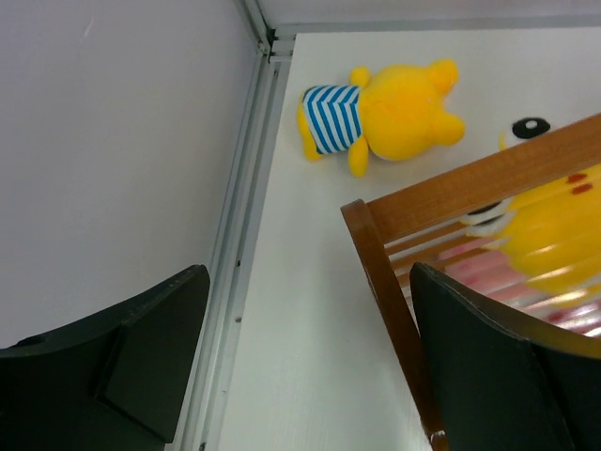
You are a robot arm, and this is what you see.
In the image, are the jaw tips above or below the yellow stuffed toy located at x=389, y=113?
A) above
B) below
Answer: B
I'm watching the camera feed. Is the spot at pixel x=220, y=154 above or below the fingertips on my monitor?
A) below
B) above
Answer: B
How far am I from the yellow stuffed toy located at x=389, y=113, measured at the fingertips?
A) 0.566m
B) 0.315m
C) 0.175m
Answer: B
